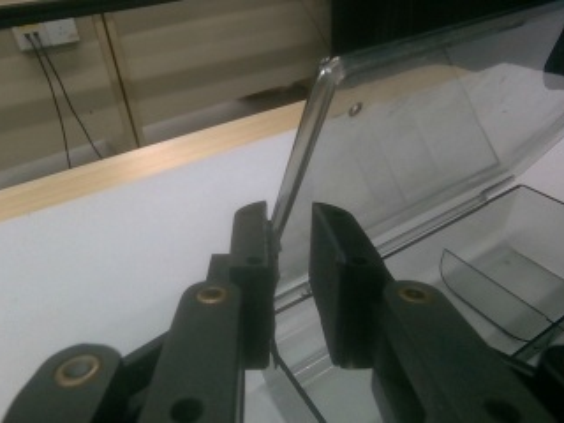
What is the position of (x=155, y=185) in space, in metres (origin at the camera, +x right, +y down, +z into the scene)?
(-0.109, -0.022, 0.323)

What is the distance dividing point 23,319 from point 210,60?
1394 millimetres

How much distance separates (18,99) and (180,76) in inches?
21.45

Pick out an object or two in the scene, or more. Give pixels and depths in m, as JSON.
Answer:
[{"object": "lid", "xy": [302, 154], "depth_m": 0.092}]

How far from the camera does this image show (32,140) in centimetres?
120.4

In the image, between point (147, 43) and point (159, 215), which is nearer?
point (159, 215)

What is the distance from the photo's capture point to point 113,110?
1.31 metres

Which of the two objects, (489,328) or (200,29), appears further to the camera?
(200,29)

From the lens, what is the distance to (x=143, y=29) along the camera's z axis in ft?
4.09

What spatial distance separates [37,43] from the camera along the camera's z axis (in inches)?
42.39

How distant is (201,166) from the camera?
0.34 m

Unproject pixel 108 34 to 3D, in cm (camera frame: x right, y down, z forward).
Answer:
(-55.9, -57.0, 118.5)

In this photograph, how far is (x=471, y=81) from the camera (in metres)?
0.11

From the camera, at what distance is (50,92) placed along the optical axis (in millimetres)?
1167

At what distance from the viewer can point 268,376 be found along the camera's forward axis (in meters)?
0.18

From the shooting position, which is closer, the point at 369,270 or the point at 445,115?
the point at 369,270

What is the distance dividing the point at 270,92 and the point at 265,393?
163.3 centimetres

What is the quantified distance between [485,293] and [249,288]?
181mm
